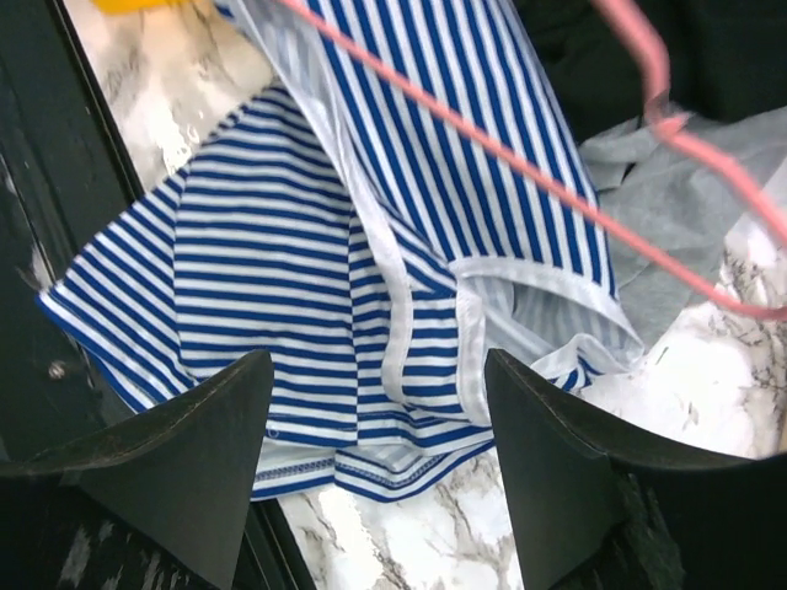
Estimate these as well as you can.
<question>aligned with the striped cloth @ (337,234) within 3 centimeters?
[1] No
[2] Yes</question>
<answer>1</answer>
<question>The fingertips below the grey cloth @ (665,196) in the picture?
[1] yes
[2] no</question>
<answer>1</answer>
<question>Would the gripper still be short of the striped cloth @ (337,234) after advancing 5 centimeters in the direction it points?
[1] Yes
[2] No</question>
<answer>1</answer>
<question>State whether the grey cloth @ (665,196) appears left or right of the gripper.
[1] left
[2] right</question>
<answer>2</answer>
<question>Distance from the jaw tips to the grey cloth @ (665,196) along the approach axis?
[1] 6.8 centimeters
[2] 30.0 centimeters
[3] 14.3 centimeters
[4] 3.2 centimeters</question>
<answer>3</answer>
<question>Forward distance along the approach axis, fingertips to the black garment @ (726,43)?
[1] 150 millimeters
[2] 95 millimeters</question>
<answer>1</answer>
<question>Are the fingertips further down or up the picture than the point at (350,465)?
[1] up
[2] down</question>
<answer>1</answer>
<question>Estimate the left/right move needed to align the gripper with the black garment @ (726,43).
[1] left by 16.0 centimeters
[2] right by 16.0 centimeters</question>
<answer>2</answer>
